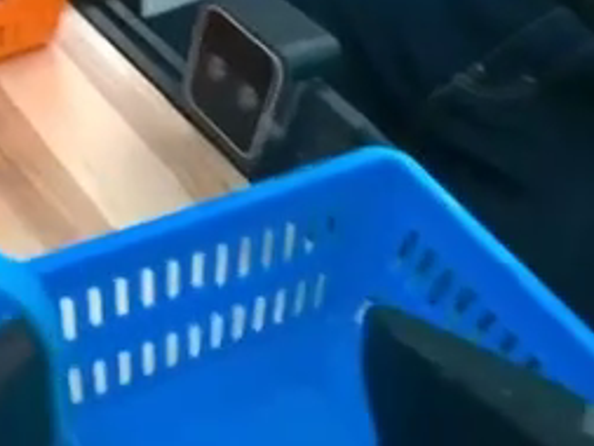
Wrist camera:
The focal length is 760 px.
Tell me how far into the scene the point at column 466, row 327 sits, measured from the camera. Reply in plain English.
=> That's 205 millimeters.
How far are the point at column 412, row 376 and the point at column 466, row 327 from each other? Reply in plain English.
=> roughly 113 millimeters
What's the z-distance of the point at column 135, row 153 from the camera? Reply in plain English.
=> Roughly 278 millimeters from the viewpoint.
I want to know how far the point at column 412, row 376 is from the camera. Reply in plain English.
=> Around 96 millimeters.
